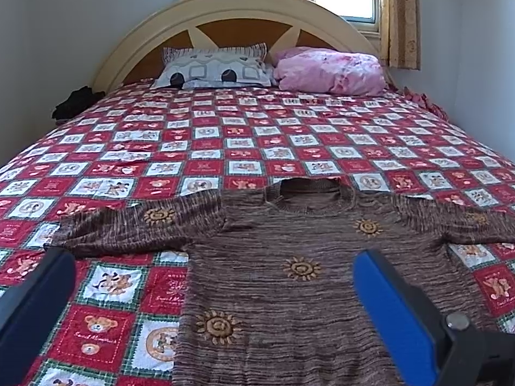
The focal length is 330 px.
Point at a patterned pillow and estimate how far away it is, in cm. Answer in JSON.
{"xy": [208, 65], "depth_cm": 171.6}
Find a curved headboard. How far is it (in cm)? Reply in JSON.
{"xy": [226, 16], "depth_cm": 186.6}
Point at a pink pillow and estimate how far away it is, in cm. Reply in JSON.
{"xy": [314, 70], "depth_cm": 158.2}
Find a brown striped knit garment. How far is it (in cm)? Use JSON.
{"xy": [287, 377], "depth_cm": 28.2}
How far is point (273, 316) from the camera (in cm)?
36.9
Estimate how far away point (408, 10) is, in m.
1.71
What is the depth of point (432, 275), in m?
0.38
